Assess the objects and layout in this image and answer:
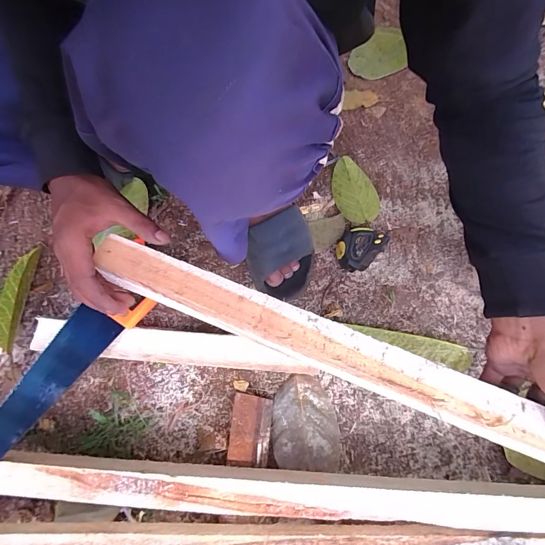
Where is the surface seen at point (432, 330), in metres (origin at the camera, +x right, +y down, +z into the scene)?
(0.265, 0.096, 0.545)

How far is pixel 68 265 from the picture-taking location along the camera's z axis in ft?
1.02

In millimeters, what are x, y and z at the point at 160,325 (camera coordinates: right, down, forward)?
(-183, 86, 539)

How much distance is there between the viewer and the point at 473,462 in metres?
0.48

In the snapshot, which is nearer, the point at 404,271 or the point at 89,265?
the point at 89,265

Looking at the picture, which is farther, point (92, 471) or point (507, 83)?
point (92, 471)

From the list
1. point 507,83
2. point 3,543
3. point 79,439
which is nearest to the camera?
point 507,83

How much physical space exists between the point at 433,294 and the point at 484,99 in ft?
1.11

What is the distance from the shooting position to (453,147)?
0.33 m

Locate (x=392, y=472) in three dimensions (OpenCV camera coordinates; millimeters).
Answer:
(176, 293, 483)

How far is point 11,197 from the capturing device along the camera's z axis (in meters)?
0.72

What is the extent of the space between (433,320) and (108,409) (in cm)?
53.9

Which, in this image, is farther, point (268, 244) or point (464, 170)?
point (268, 244)

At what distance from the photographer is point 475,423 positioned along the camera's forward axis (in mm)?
301

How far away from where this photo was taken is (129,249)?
337mm

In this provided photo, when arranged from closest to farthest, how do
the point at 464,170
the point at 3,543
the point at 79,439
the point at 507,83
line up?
the point at 507,83
the point at 464,170
the point at 3,543
the point at 79,439

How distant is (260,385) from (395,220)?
374 mm

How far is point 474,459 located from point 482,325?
20.3cm

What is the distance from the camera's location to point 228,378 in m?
0.52

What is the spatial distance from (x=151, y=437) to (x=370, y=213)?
1.678 ft

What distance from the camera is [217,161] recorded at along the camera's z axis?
0.18 m

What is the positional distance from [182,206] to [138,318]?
0.733 feet

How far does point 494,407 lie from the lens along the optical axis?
0.31 m
